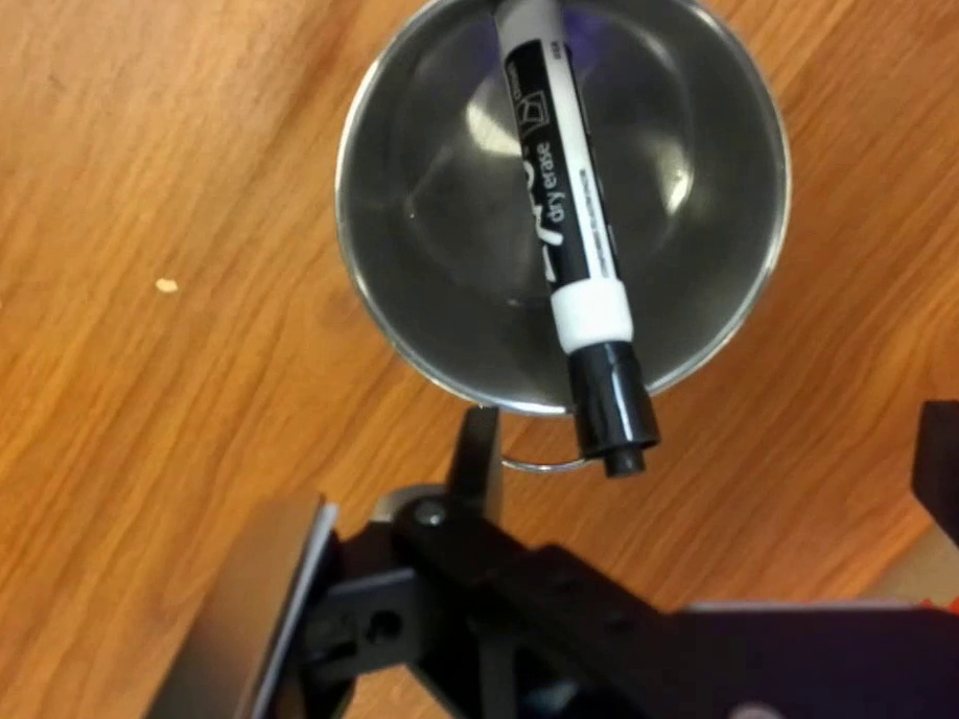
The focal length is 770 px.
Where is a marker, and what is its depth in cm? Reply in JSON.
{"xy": [570, 196], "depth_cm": 17.1}
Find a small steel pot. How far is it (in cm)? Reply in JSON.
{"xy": [396, 242], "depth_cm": 19.6}
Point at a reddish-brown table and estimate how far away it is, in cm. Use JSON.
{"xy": [172, 177], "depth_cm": 21.5}
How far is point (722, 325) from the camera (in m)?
0.177
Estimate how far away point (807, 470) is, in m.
0.272
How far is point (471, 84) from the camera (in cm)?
20.4
